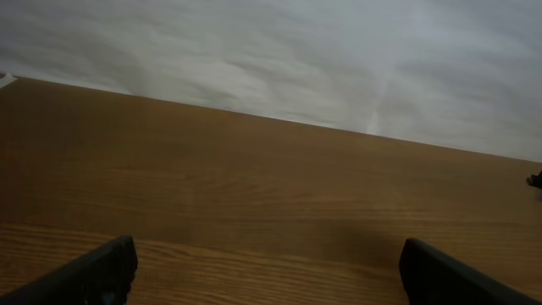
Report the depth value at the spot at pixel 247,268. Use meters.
0.291 m.

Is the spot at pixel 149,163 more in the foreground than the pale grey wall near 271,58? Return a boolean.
True

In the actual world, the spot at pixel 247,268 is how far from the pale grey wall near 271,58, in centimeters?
43.1 cm.

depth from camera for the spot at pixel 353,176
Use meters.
0.484 m.

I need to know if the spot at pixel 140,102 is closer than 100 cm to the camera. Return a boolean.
True

